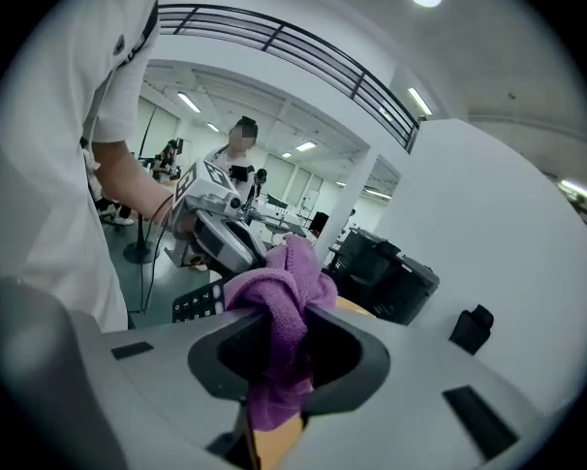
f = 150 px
1. Is pixel (410,227) out past 3.6 m from the camera?
A: No
B: Yes
A
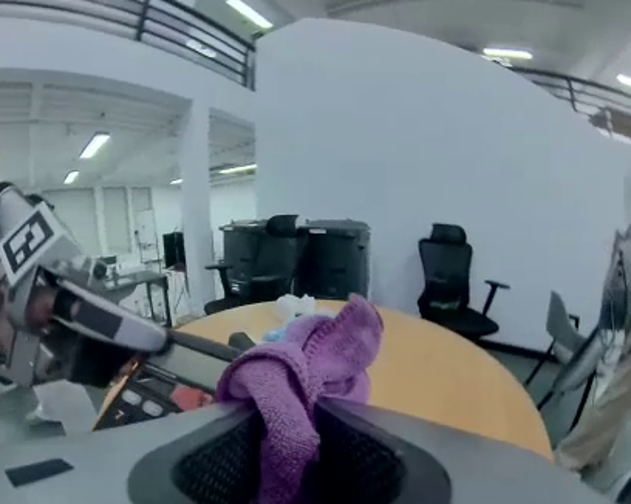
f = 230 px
2. Is pixel (500,325) out past 1.4 m from the camera?
A: No
B: Yes
B
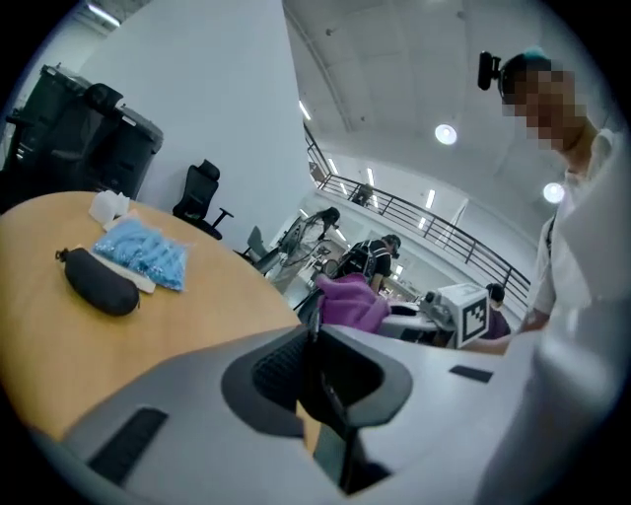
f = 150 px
3. Is pixel (241,216) out past 4 m from the camera?
A: No
B: Yes
A
